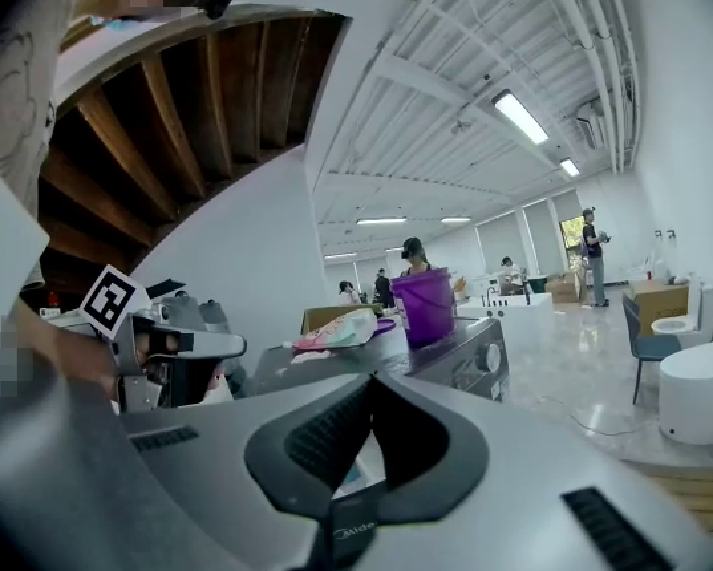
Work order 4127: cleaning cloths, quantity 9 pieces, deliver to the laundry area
- what depth is pixel (298, 368) at
Give it in m.
= 0.45
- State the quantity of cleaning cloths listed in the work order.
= 9 pieces
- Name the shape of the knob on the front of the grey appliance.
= round
- In three-dimensional space, how far apart are pixel (292, 116) and the spot near (464, 344) (m)?
= 2.02
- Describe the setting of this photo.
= a large indoor room with white walls
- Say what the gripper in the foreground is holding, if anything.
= nothing clearly visible
